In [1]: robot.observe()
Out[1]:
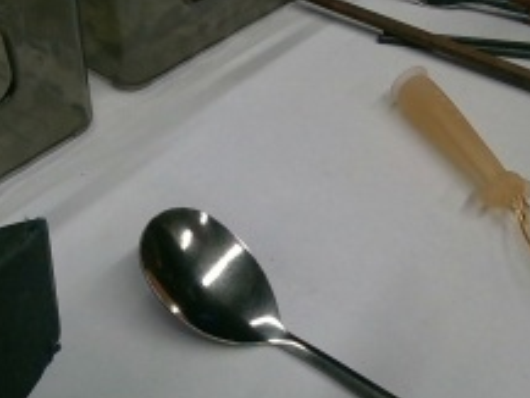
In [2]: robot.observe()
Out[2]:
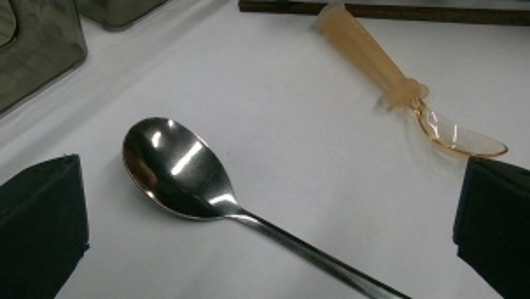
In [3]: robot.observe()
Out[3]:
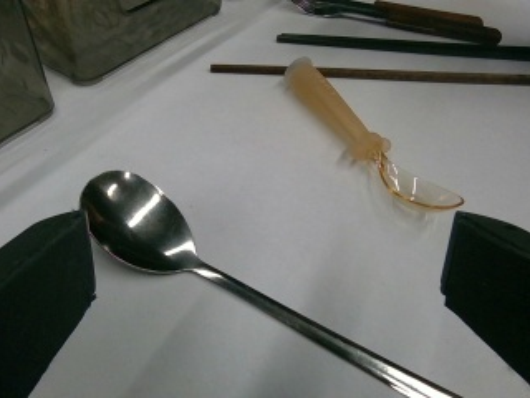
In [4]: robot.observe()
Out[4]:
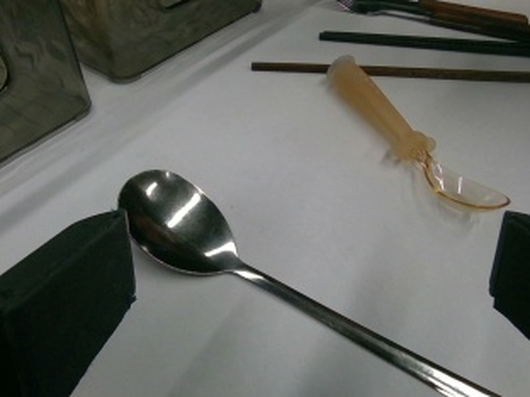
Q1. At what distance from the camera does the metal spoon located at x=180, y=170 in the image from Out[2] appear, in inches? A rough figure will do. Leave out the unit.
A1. 6

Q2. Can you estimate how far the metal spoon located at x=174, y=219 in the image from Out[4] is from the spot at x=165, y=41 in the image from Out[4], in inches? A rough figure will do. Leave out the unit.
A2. 5

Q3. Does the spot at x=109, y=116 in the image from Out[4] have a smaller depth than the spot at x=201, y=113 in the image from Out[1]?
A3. yes

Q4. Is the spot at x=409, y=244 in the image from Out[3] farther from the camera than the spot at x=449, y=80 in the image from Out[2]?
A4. no

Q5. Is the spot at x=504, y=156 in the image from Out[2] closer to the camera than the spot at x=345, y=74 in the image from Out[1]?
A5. yes

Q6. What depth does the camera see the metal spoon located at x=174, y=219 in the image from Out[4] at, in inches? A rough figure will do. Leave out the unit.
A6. 6

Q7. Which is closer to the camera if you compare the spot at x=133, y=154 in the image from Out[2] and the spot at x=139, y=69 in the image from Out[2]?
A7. spot at x=133, y=154 in the image from Out[2]

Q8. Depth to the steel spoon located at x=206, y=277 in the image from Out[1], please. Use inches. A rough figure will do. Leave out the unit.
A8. 6

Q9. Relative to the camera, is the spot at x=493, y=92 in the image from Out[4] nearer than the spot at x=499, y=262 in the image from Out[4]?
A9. no

